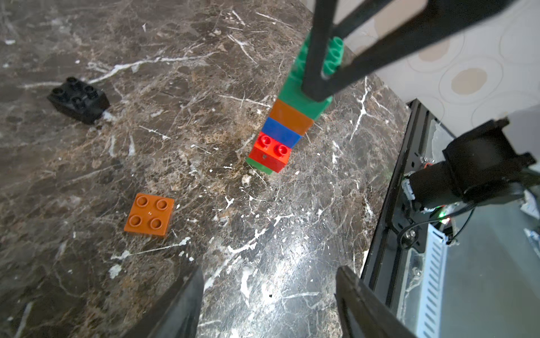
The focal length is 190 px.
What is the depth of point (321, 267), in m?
0.23
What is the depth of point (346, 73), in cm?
9.9
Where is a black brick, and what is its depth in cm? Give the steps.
Pixel: (78, 99)
Edge pixels: (70, 117), (87, 83)
Apparent size = sqrt((87 - 70)**2 + (117 - 83)**2) = 38 px
True size ~ 3.6 cm
Distance = focal length * true size / apparent size = 190 * 3.6 / 38 = 18.0 cm
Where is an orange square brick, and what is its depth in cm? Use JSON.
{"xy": [149, 214], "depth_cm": 16.9}
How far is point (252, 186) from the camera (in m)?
0.24
